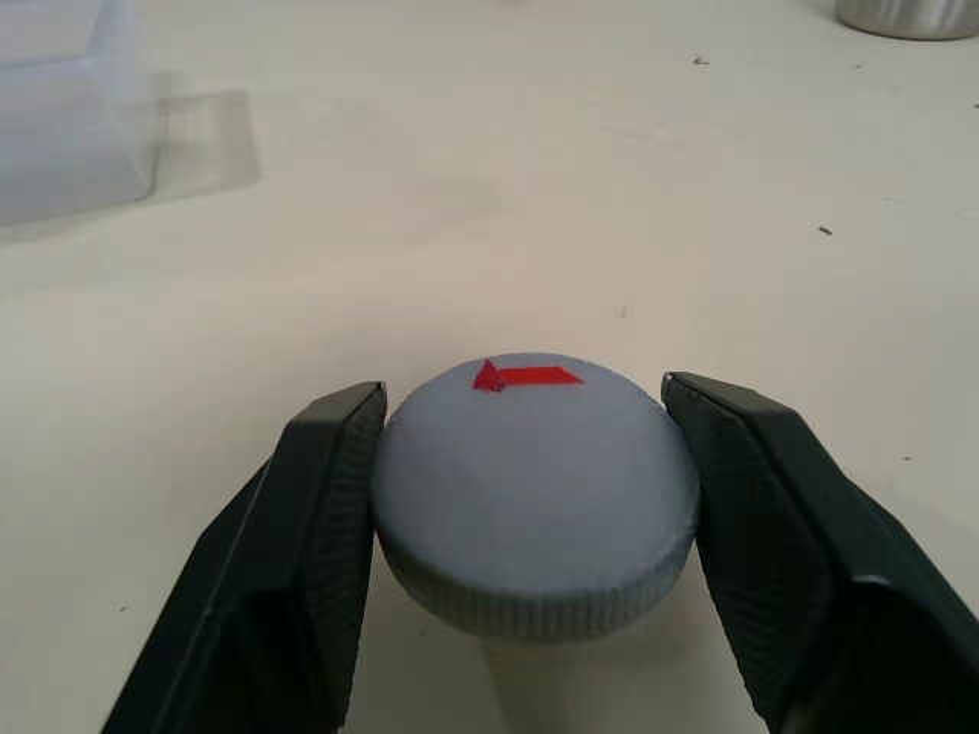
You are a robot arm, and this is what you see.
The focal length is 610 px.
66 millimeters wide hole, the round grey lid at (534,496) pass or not Yes.
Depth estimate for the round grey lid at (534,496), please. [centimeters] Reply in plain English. The distance from the camera to the round grey lid at (534,496) is 7.8 centimeters.
